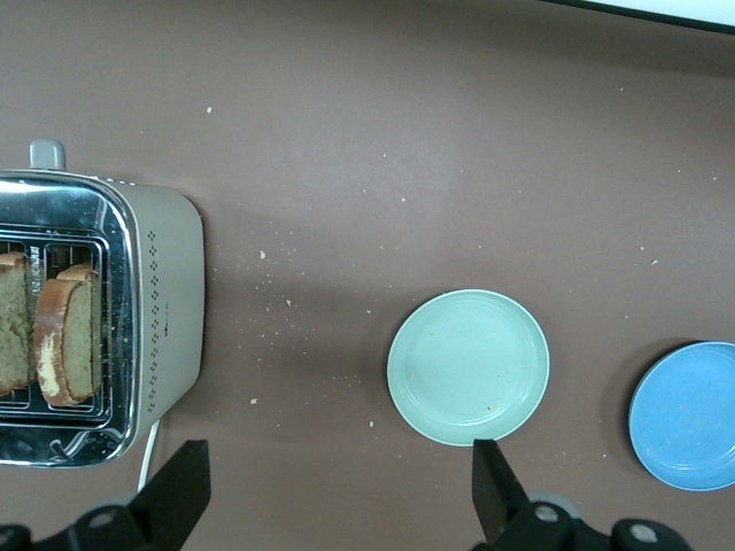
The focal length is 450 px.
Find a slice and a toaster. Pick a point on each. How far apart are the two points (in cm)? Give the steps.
Slice: at (16, 366), depth ~ 34.6 cm
Toaster: at (139, 235), depth ~ 36.5 cm
Offset across the image ~ 13.6 cm
Depth offset = 36.5 - 34.6 = 1.9 cm
Total distance = sqrt(offset across the image**2 + depth offset**2) = sqrt(13.6**2 + 1.9**2) = 13.7 cm
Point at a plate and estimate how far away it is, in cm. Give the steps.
Location: (467, 358)
Opposite edges: (388, 384), (547, 349)
Size in pixels = sqrt((547 - 388)**2 + (384 - 349)**2) = 163 px
Physical size ~ 20.0 cm
Distance = focal length * physical size / size in pixels = 450 * 20.0 / 163 = 55.2 cm
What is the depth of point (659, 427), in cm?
57.2
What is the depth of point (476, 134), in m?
0.525
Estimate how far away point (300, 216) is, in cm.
53.2
